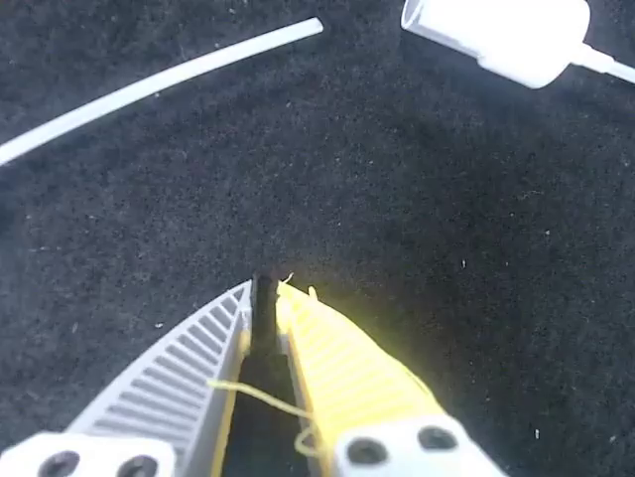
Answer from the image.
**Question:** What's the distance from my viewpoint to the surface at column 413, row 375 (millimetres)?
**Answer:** 133

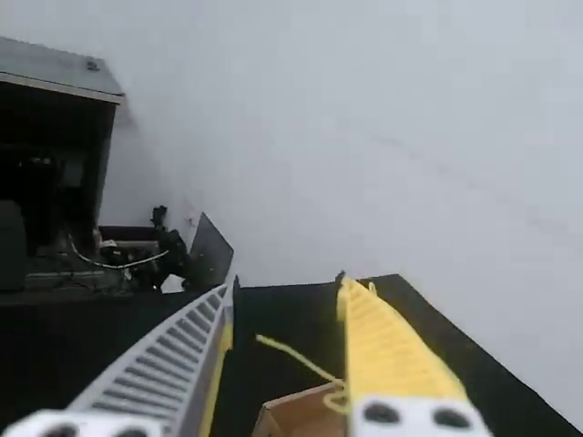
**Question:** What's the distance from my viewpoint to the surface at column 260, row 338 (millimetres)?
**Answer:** 567

